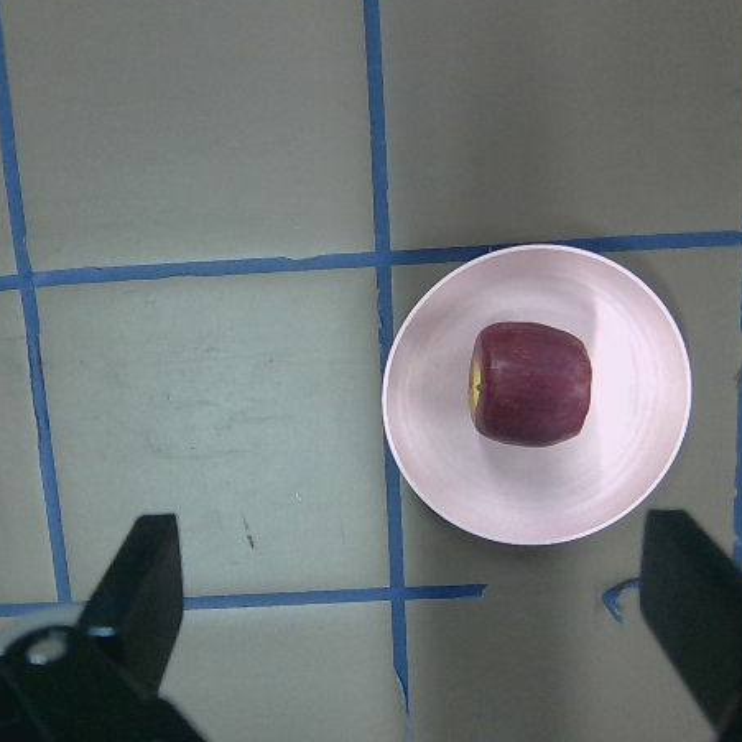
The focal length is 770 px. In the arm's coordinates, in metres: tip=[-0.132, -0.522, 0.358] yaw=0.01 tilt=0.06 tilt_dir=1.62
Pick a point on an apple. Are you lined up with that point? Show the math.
Apple: at (532, 371)
Spot straight below the gripper: (385, 325)
Error right in the image ≈ 0.082 m
Error up in the image ≈ -0.018 m
Image right, in the arm's axes = (cos(yaw), sin(yaw)) = (cos(0.01), sin(0.01)) = (1.000, 0.010)
Image up, in the arm's axes = (-sin(yaw), cos(yaw)) = (-0.010, 1.000)
Move = error right · image right + error up · image up = 0.082 · (1.000, 0.010) + (-0.018) · (-0.010, 1.000) = (0.082, -0.017) m
New position = tip + move = (-0.132, -0.522) + (0.082, -0.017) = (-0.050, -0.539) m
Length of the move = √(0.082² + (-0.017)²) = 0.084 m
Lined up (within 0.02 m)? 0.084 ≥ 0.02, so no
